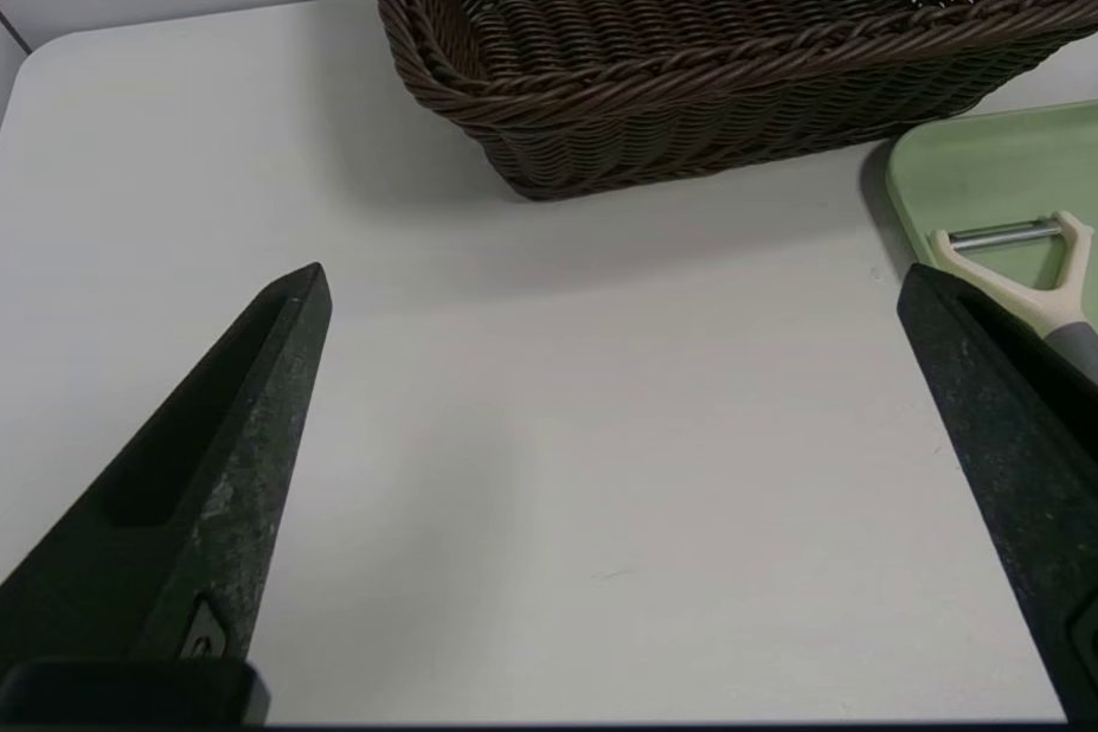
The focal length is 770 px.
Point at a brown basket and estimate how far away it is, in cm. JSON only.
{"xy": [655, 33], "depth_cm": 39.4}
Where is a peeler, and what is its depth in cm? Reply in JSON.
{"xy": [1051, 309], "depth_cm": 29.8}
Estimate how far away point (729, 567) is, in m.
0.271
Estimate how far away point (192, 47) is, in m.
0.424
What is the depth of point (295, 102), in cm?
39.8
